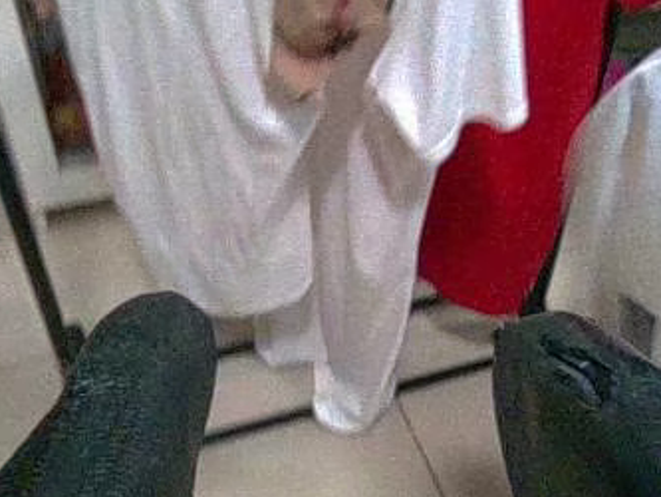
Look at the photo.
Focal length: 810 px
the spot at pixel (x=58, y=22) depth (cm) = 76
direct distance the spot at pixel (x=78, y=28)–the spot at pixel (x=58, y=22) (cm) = 3
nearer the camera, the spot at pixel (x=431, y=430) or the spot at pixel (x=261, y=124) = spot at pixel (x=261, y=124)
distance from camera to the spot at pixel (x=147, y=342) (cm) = 8
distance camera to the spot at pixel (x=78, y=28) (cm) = 74
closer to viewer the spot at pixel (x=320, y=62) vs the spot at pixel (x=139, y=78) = spot at pixel (x=320, y=62)
